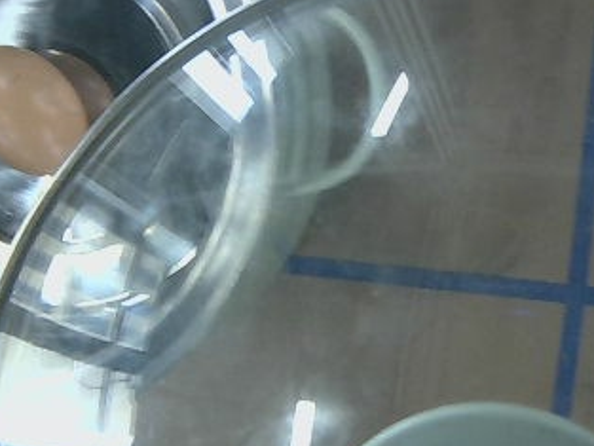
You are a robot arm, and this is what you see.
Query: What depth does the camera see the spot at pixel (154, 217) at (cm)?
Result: Depth: 22.0 cm.
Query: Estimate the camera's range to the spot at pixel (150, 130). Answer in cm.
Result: It's roughly 20.5 cm from the lens.
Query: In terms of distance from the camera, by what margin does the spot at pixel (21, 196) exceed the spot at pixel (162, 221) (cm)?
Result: About 20.0 cm.
